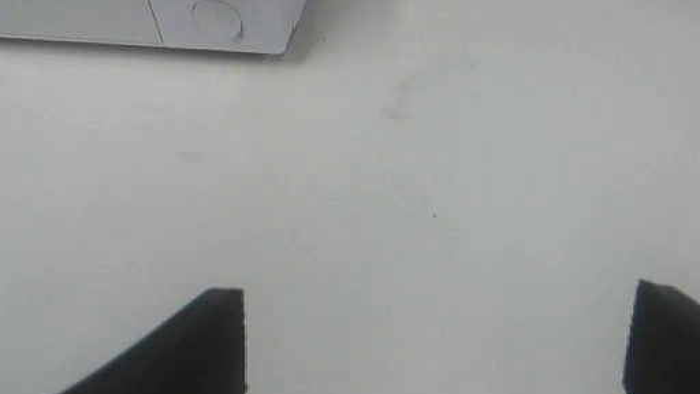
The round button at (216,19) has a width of 36 mm.
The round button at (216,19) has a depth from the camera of 502 mm.
